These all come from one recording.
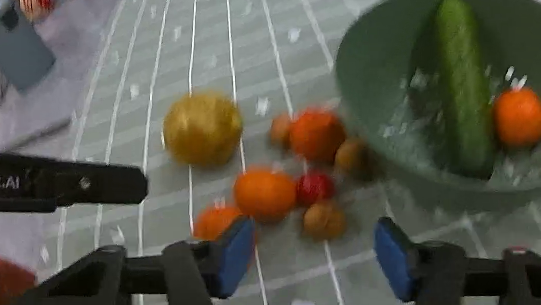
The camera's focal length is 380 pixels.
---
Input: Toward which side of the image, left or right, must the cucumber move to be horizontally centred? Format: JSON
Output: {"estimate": "left"}
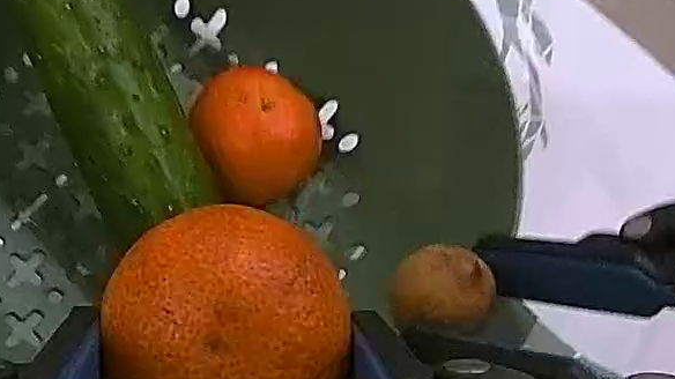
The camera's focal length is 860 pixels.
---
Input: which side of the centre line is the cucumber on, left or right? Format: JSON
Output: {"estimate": "left"}
